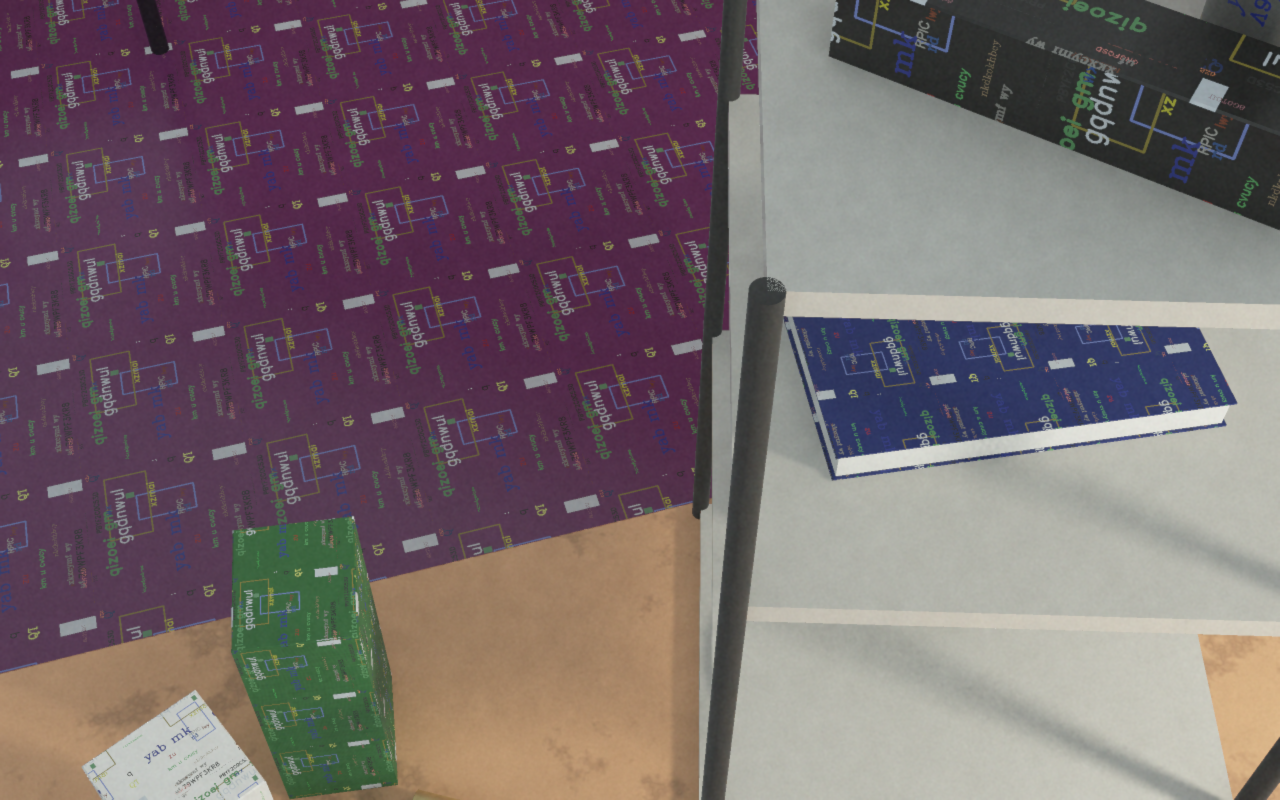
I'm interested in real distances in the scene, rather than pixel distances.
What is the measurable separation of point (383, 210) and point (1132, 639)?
1611 millimetres

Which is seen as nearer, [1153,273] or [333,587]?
[1153,273]

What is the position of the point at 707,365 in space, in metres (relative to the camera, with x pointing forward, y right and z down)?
(1.016, 0.043, -0.022)

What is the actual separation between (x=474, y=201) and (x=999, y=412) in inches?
66.17

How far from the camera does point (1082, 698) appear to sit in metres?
0.842

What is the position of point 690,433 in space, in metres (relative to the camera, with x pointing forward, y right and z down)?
(2.045, 0.065, 0.043)

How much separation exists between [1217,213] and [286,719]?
2.054 ft

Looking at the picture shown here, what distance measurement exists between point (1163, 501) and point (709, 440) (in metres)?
0.433

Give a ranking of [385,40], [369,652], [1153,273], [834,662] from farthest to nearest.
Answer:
1. [385,40]
2. [369,652]
3. [834,662]
4. [1153,273]

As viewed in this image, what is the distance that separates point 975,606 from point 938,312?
0.191 metres

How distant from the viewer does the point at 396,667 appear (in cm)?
107.9

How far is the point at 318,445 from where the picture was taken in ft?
6.656

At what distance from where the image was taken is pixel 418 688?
106.9cm

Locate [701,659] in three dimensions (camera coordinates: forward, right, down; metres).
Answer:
(1.072, 0.042, 0.175)

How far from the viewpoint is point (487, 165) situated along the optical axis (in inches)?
92.36

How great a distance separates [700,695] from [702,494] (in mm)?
149

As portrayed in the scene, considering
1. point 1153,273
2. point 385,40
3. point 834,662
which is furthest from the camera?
point 385,40

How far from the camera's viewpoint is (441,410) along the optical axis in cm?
206.5

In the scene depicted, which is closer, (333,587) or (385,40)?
(333,587)

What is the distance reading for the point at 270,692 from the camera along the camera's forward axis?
90.8 centimetres

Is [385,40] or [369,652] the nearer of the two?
[369,652]

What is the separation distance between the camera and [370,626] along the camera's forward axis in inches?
37.53

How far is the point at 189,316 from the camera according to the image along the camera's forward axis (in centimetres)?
216.0
